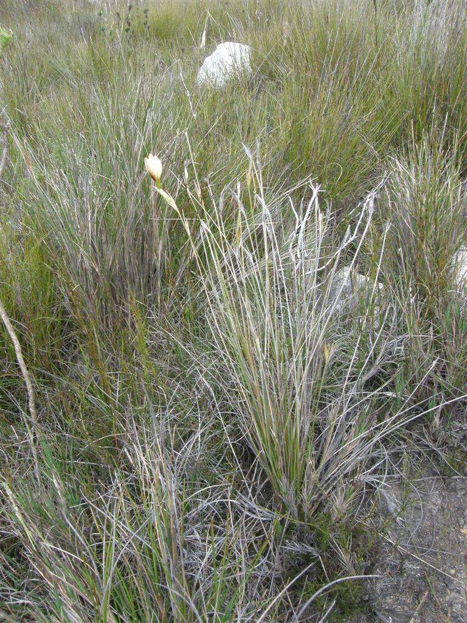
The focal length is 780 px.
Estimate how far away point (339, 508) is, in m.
2.212
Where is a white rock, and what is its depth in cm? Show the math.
Pixel: (225, 64)
Edge pixels: (196, 83), (250, 48)
Apparent size = √((250 − 196)² + (83 − 48)²) = 64 px
True size ≈ 32.0 cm
Depth = focal length × true size ÷ apparent size = 780 × 32.0 ÷ 64 = 390.0 cm
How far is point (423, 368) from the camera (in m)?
2.443
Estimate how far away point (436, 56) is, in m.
3.263
